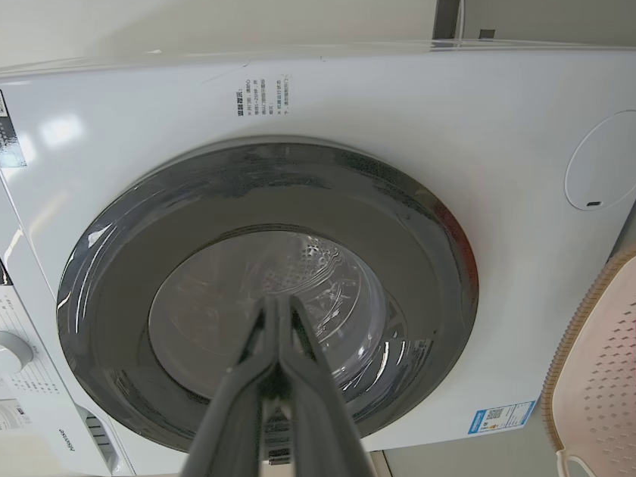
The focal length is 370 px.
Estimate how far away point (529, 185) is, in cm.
37.0
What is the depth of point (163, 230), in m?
0.346
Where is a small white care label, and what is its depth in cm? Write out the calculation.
Location: (498, 419)
Edge pixels: (471, 423), (530, 413)
Size in the image = √((530 - 471)² + (423 - 413)²) = 60 px
Actual size ≈ 9.5 cm
Depth = focal length · actual size / size in the image = 370 · 9.5 / 60 = 58.6 cm
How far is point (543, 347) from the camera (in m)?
0.498
